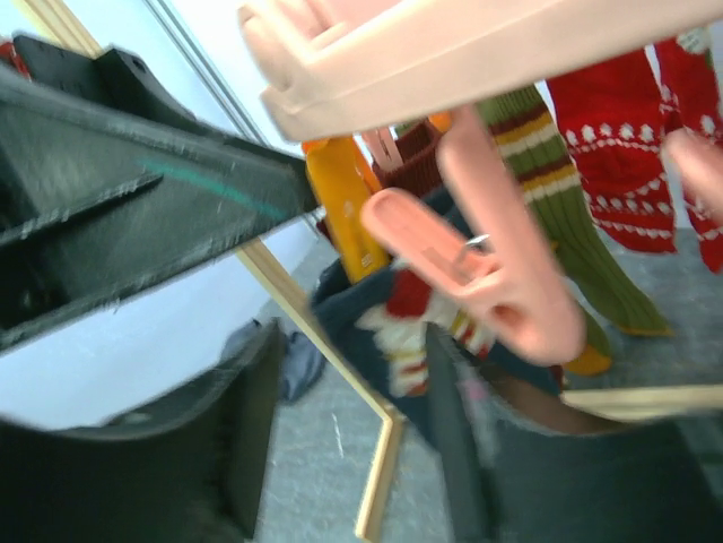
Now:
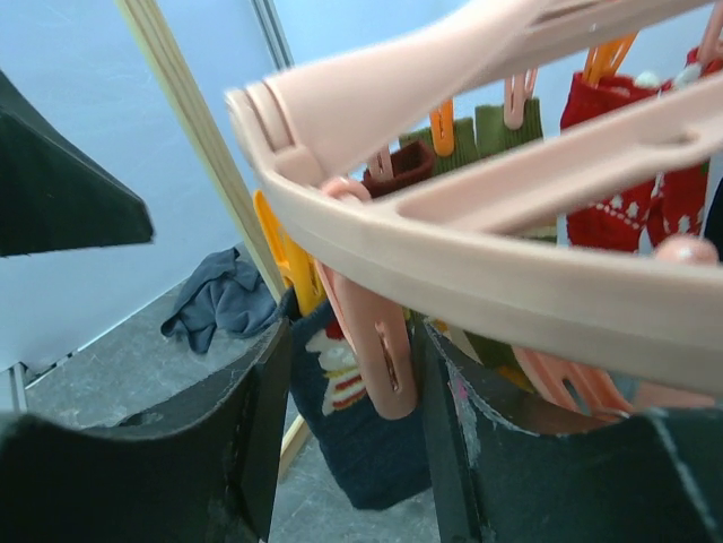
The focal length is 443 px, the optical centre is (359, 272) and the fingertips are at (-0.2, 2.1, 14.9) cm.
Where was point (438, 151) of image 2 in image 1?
[440, 128]
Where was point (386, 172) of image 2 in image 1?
[395, 159]
